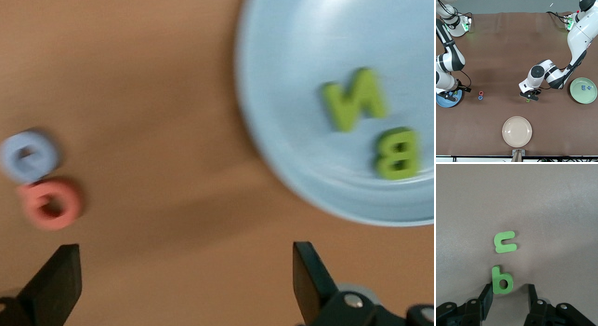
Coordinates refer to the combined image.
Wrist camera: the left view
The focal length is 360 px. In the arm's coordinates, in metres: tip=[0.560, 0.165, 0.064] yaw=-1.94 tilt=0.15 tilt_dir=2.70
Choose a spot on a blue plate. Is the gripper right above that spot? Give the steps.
Blue plate: at (431, 5)
Where the gripper would land: (193, 183)
Gap right in the image ≈ 0.136 m
Gap up in the image ≈ 0.108 m
Image right, in the arm's axes = (cos(yaw), sin(yaw)) = (cos(-1.94), sin(-1.94)) = (-0.361, -0.933)
Image up, in the arm's axes = (-sin(yaw), cos(yaw)) = (0.933, -0.361)
Move = gap right * image right + gap up * image up = 0.136 * (-0.361, -0.933) + 0.108 * (0.933, -0.361) = (0.052, -0.166) m
New position = tip + move = (0.560, 0.165) + (0.052, -0.166) = (0.612, -0.001) m
Length of the move = sqrt(0.052^2 + (-0.166)^2) = 0.174 m
Lined up (within 0.02 m)? 0.174 >= 0.02, so no
